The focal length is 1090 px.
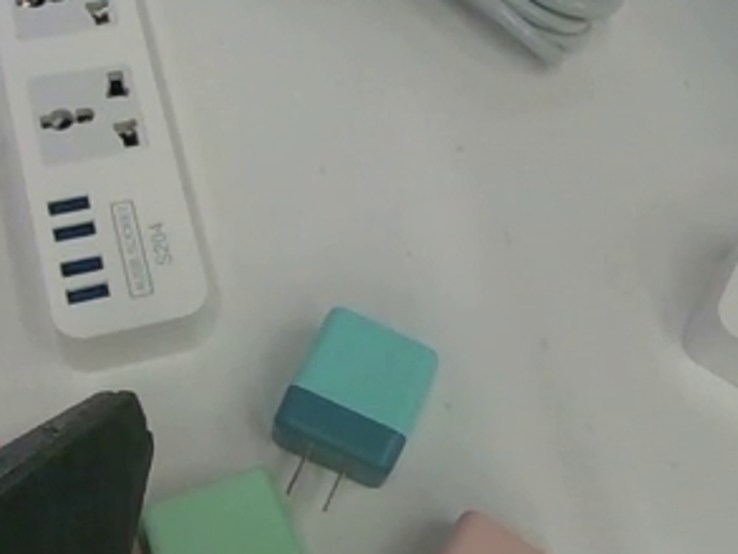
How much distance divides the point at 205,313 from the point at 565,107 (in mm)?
171

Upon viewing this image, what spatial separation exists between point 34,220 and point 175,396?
2.84 inches

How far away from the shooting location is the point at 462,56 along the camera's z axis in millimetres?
435

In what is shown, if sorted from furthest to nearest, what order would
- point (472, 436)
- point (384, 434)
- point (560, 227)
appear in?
point (560, 227) > point (472, 436) > point (384, 434)

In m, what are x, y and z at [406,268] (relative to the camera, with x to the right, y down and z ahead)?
(0.015, -0.003, 0.396)

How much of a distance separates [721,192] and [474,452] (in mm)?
150

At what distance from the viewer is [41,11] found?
385 millimetres

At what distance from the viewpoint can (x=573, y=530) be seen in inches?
14.38

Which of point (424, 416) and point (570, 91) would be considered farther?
point (570, 91)

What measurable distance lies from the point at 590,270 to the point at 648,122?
0.074m

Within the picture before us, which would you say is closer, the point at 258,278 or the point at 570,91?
the point at 258,278

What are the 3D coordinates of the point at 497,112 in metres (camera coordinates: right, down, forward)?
(0.052, -0.065, 0.427)

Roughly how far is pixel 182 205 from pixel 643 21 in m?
0.217

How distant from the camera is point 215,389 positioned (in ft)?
1.217

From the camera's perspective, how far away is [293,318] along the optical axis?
38.4cm

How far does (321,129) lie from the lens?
1.360ft

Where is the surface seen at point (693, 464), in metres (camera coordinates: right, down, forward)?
(0.116, 0.067, 0.379)

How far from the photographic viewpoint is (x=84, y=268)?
1.147 feet

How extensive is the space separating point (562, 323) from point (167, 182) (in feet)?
0.485

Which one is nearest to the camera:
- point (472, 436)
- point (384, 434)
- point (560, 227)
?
point (384, 434)

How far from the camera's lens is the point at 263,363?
1.233 feet

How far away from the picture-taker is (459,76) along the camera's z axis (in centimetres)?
43.2
